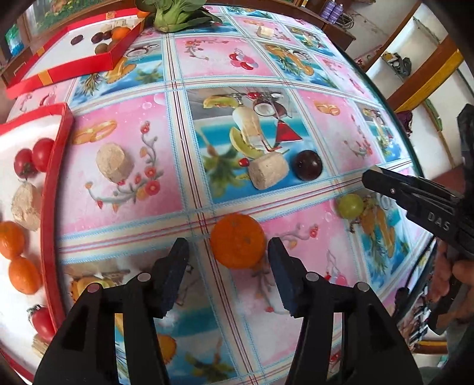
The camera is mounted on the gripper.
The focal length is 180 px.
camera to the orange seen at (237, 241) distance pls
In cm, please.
Somewhere near 11.8cm.
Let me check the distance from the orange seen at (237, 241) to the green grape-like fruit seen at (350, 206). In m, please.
About 0.113m apart.
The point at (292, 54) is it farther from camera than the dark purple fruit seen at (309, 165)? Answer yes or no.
yes
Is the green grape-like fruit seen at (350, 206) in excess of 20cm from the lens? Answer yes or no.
no
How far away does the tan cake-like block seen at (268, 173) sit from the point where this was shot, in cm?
Depth: 13.1cm.
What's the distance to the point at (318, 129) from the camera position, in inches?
About 7.5in from the camera.
